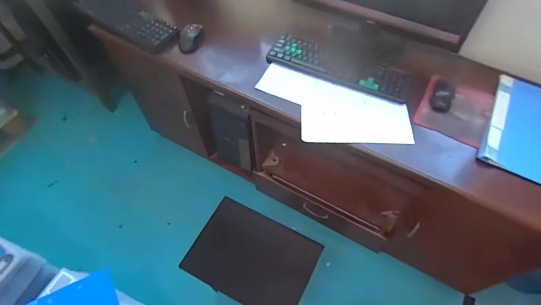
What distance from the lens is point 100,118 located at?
1.894m

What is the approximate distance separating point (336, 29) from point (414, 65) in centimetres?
27.0

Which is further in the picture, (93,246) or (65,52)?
(65,52)

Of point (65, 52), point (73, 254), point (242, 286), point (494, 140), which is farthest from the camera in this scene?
point (65, 52)

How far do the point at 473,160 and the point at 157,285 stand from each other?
3.829 ft

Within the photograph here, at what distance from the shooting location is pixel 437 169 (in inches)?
33.27

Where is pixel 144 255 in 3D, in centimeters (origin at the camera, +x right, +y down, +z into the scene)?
(-49.8, 41.2, 137.3)

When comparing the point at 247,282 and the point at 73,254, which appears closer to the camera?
the point at 247,282

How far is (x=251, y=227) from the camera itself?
1.005 metres

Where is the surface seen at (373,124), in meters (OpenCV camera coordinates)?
(0.284, -0.075, 0.916)

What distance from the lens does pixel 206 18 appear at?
133.3 cm

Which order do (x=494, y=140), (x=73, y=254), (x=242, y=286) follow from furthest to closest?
(x=73, y=254), (x=242, y=286), (x=494, y=140)

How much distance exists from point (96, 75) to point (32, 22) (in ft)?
0.968

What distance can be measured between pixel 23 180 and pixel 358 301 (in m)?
1.421

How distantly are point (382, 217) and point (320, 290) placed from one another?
1.179 feet

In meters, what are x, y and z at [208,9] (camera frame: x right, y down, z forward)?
(-0.233, -0.546, 1.317)

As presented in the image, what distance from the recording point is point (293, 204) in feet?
4.280

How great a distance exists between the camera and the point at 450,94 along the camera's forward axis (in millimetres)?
930

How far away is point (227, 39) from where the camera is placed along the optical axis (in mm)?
1341

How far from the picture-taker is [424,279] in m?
1.236

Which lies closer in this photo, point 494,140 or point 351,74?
point 494,140

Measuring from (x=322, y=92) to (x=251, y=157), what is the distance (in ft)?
1.511

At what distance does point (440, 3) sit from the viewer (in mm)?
895
